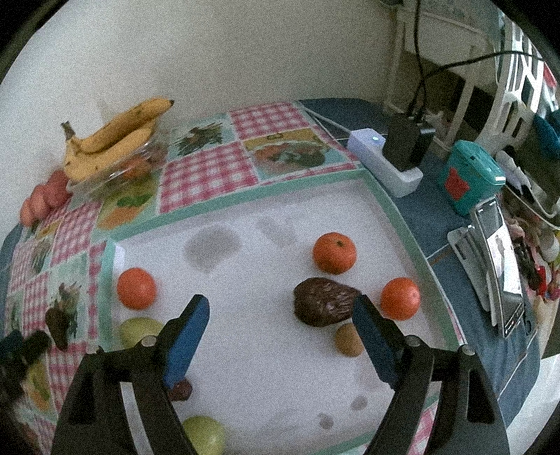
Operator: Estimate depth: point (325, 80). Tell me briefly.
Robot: Close to 0.361 m.
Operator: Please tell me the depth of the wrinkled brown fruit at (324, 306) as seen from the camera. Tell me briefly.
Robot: Maybe 0.141 m.
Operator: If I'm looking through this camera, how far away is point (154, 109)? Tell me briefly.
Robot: The depth is 0.230 m.
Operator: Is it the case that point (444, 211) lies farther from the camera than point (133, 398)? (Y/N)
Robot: Y
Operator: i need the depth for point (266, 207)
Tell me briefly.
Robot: 0.217 m from the camera.
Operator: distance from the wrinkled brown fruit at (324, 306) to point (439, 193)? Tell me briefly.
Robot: They're about 0.251 m apart.
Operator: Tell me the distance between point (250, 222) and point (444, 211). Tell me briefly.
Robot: Straight line: 0.251 m.
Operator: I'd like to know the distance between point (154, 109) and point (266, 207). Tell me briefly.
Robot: My estimate is 0.231 m.
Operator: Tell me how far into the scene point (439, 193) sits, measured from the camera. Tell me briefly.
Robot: 0.241 m from the camera.
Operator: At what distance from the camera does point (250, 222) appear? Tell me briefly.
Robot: I'd estimate 0.213 m.
